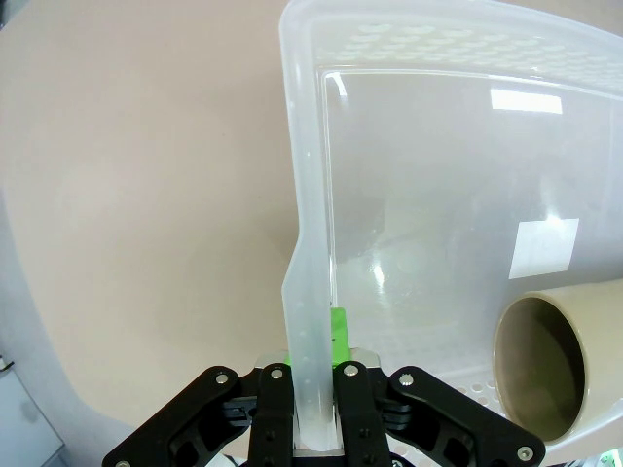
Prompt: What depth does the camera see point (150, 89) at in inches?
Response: ~9.8in

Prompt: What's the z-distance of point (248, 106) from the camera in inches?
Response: ~9.3in

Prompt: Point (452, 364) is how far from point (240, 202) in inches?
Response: ~8.3in

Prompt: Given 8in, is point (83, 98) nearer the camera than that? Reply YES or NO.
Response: NO

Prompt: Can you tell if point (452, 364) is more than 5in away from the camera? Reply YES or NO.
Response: YES

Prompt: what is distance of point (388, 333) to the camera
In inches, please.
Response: ~10.1in

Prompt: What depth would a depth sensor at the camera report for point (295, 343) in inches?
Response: ~4.2in

